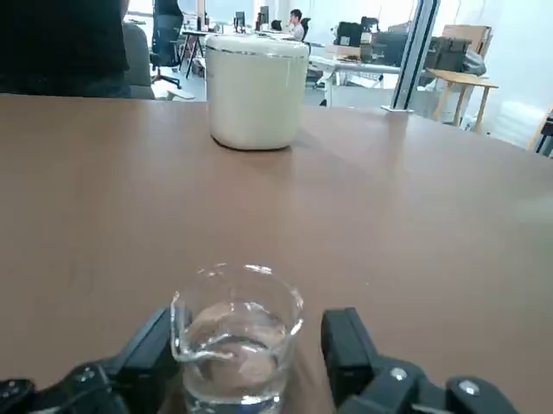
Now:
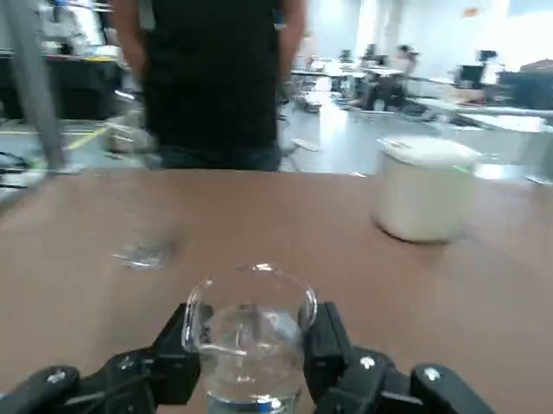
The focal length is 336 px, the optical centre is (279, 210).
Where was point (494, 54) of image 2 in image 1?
[376, 21]
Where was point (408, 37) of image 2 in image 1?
[300, 4]
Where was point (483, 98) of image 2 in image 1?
[359, 55]
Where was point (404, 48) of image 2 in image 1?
[296, 13]
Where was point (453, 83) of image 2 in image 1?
[334, 40]
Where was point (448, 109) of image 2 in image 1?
[328, 64]
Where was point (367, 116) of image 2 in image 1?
hidden
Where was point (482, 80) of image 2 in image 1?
[361, 40]
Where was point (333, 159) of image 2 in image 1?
hidden
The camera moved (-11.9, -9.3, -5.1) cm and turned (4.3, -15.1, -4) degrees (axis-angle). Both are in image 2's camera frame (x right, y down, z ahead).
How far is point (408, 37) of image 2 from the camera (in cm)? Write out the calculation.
In image 1: (300, 4)
Lens distortion: small
With the camera's turn undone = (300, 4) rotated by (-4.3, 15.1, 4) degrees = (404, 32)
Parallax in y = 32 - 37 = -5 px, too small to triangulate
Depth by eye ≈ 507.9 cm
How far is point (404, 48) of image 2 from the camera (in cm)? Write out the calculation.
In image 1: (296, 13)
Lens distortion: small
With the camera's turn undone = (296, 13) rotated by (-4.3, 15.1, 4) degrees = (399, 41)
Parallax in y = 41 - 48 = -7 px, too small to triangulate
Depth by eye ≈ 515.2 cm
